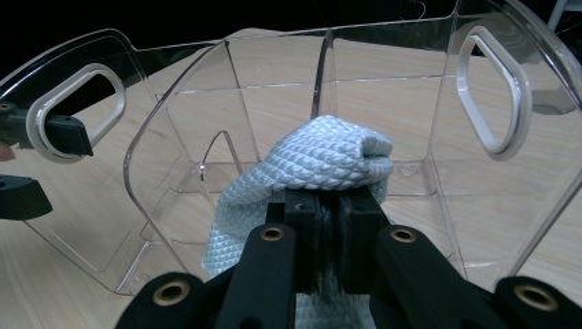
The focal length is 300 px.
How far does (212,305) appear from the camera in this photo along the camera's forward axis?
60 millimetres

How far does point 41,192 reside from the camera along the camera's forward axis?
0.147 m

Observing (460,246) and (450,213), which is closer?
(460,246)

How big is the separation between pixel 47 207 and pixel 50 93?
2.97 inches

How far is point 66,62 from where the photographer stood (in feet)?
0.650

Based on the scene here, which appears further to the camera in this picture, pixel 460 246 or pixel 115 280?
pixel 115 280

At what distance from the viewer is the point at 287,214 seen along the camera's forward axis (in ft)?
0.246

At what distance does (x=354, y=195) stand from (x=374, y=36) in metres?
0.177

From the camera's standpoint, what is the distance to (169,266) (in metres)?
0.232

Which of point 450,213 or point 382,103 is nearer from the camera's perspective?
point 450,213

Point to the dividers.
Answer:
(323, 67)

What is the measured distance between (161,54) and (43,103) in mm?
95

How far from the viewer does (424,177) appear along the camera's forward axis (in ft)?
0.845

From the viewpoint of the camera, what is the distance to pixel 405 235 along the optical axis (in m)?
0.068

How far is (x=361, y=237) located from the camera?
0.072 m

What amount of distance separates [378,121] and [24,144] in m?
0.298

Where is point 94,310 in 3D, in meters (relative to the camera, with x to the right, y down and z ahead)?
(-0.142, 0.106, 0.214)

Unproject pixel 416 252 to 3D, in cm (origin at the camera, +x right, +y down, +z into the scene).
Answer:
(2.6, 1.8, 6.0)
